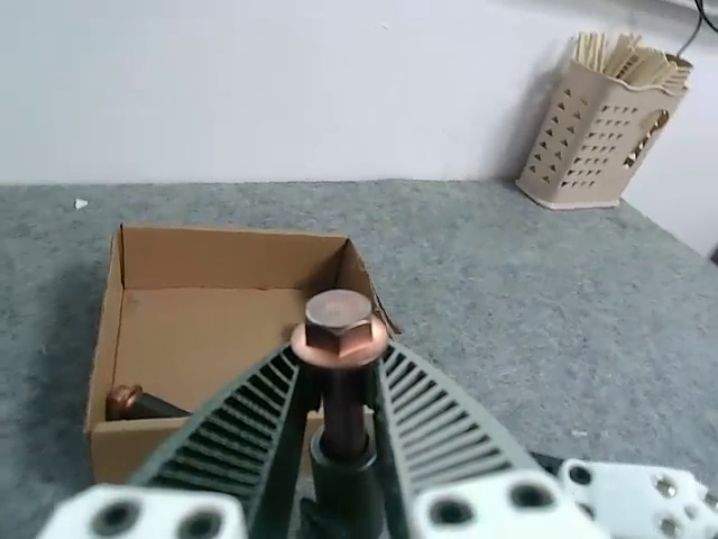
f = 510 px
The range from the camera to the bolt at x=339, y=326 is 10.9 centimetres.
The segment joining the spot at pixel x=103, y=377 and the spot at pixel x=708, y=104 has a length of 75.8 centimetres.
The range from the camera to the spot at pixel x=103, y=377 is 25.6 centimetres.
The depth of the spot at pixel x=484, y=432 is 9.0 centimetres.
